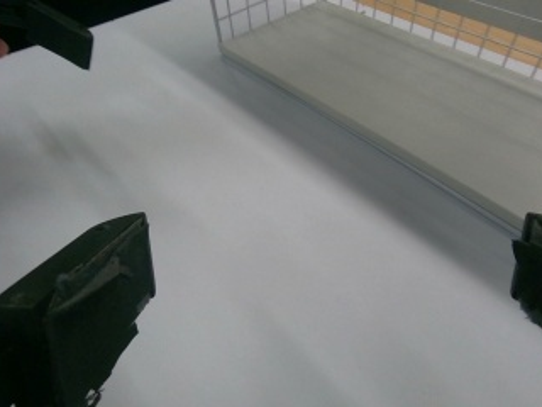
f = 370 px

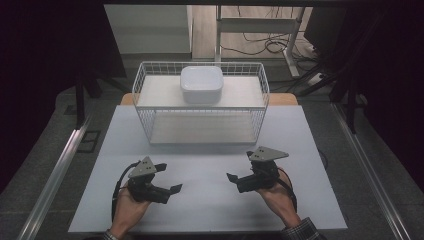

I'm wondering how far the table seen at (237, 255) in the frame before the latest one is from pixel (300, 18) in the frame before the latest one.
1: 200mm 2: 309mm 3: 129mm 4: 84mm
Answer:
2: 309mm
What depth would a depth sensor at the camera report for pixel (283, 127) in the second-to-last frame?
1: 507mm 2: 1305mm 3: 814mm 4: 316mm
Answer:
4: 316mm
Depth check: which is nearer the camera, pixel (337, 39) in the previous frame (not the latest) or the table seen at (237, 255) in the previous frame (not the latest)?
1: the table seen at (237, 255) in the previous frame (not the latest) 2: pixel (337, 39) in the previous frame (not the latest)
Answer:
1: the table seen at (237, 255) in the previous frame (not the latest)
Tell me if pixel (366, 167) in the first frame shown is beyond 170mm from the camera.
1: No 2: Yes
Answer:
2: Yes
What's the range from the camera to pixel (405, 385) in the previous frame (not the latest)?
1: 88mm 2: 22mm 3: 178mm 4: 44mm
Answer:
3: 178mm
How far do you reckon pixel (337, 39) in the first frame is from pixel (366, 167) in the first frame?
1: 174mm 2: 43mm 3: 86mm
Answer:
1: 174mm
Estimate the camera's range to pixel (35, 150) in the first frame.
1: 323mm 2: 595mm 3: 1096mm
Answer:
1: 323mm
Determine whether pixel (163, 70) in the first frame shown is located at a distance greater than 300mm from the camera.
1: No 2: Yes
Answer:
2: Yes
